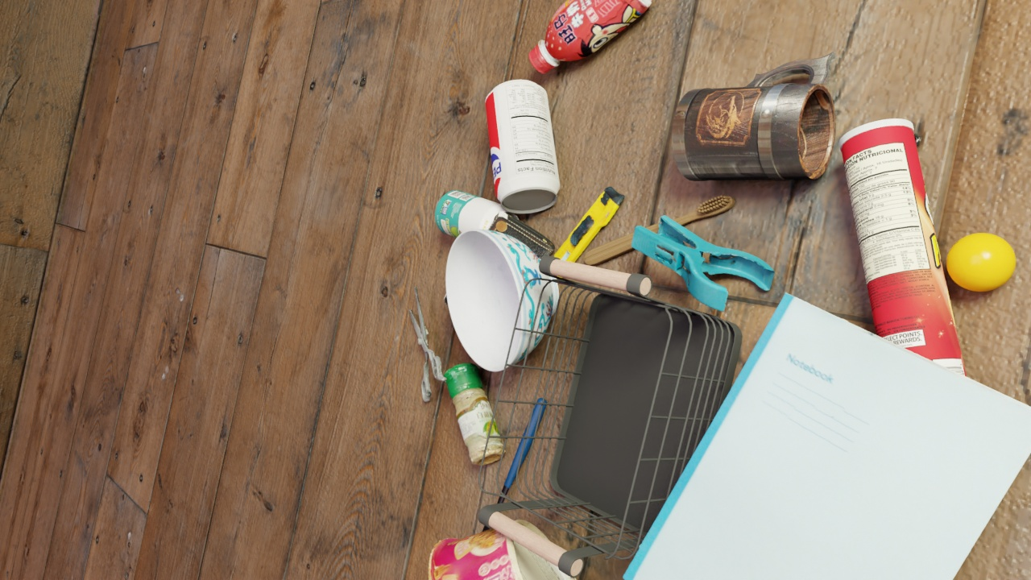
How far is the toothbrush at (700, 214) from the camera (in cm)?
70.8
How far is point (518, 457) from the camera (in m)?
0.775
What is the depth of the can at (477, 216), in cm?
85.3
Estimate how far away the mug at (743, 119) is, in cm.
62.0
